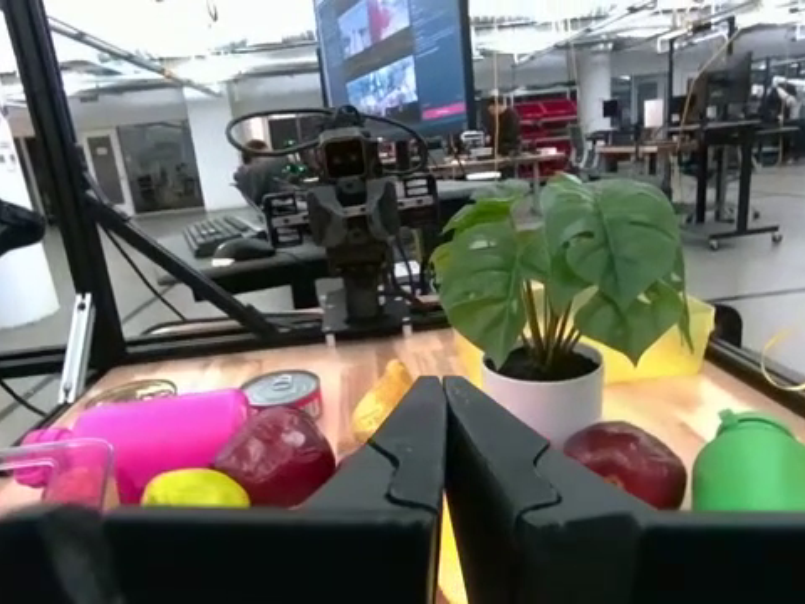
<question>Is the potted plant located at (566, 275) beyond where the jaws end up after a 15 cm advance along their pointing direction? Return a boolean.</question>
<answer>True</answer>
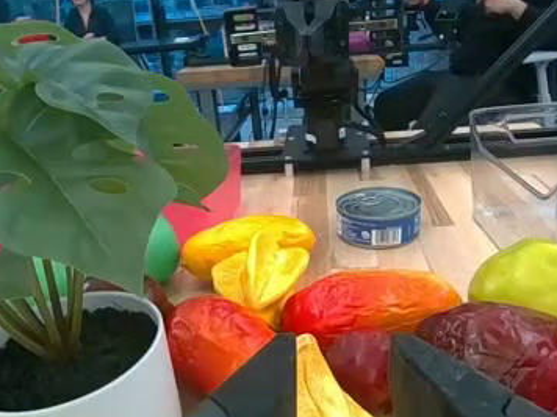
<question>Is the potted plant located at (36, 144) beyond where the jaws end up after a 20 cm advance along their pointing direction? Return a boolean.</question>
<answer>False</answer>
